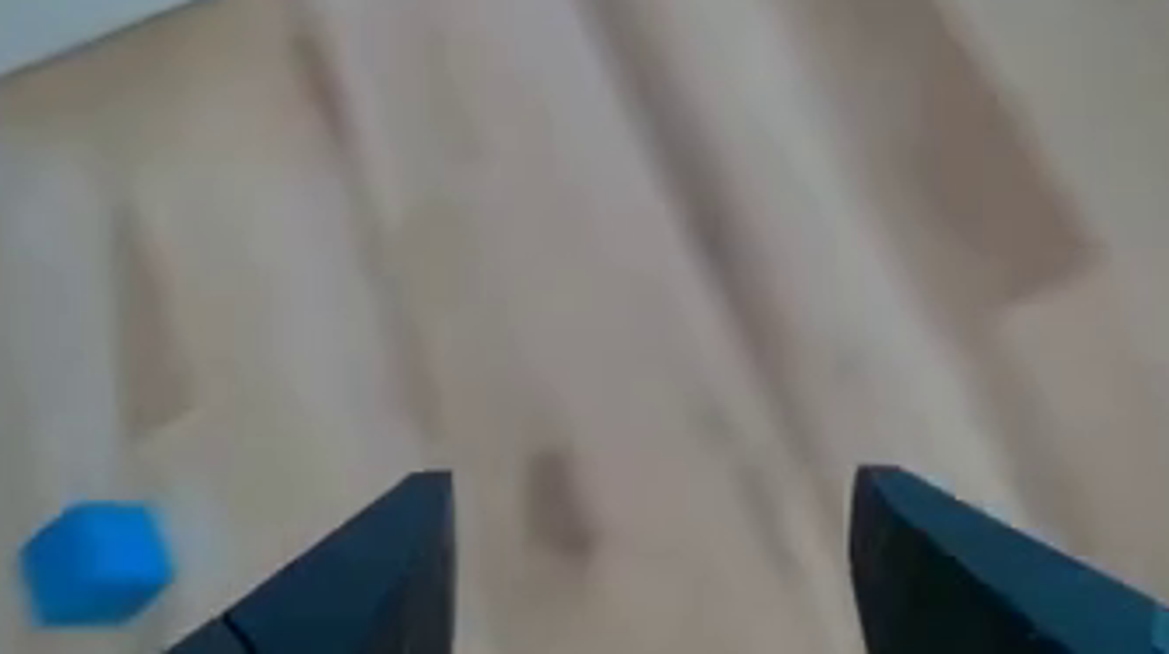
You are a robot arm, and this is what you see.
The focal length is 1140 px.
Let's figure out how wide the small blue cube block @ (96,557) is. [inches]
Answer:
about 1.9 inches
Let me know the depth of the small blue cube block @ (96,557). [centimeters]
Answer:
about 35.9 centimeters
